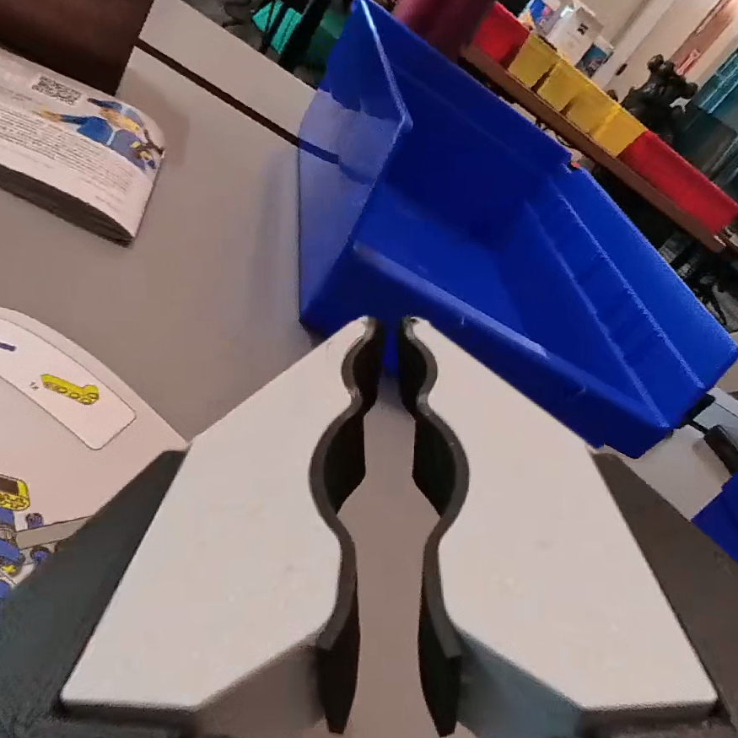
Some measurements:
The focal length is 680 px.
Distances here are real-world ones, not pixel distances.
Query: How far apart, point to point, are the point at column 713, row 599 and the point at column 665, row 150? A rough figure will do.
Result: 206cm
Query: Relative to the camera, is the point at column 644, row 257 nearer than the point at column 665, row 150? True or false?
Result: true
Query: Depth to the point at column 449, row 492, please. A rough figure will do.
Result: 10cm
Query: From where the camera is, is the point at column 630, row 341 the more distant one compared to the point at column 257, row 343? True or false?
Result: true
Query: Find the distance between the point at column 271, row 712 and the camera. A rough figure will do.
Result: 7cm
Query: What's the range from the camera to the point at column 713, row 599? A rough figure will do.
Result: 7cm
